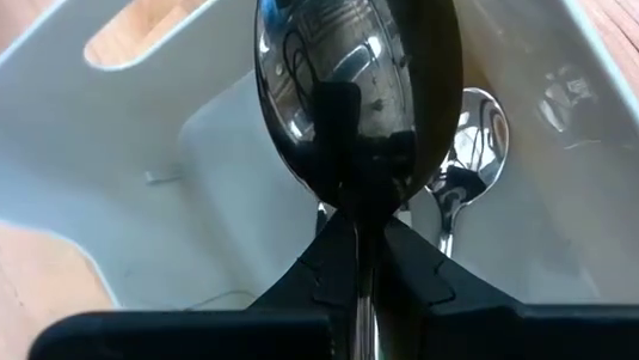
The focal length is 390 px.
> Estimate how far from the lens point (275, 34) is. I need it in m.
roughly 0.089 metres
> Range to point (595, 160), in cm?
roughly 12.9 centimetres
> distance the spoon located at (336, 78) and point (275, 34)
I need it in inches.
roughly 0.7 inches
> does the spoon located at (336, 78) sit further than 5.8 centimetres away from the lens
yes
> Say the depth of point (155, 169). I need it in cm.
roughly 17.2 centimetres
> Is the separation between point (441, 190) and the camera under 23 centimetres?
yes
